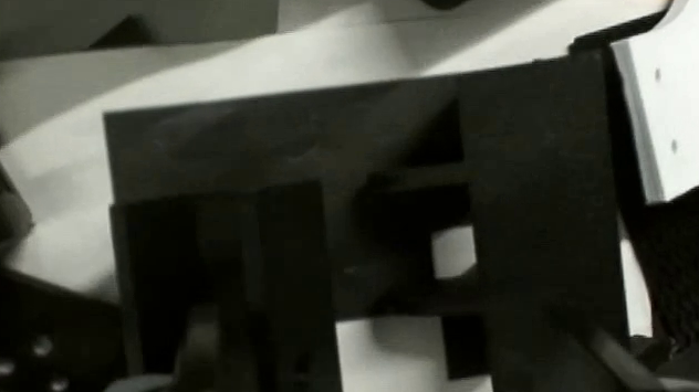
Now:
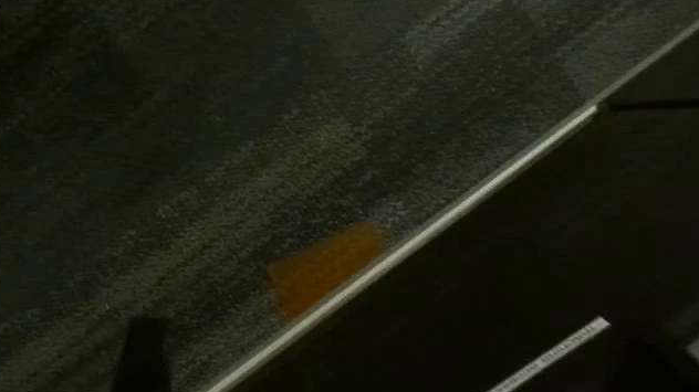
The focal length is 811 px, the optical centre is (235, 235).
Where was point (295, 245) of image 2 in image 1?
hidden
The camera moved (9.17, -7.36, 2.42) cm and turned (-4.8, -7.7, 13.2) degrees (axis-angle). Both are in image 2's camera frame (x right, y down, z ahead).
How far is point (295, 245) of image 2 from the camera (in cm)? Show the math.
Same point in image 1: hidden, so can't triangulate
Depth ≈ 90.7 cm
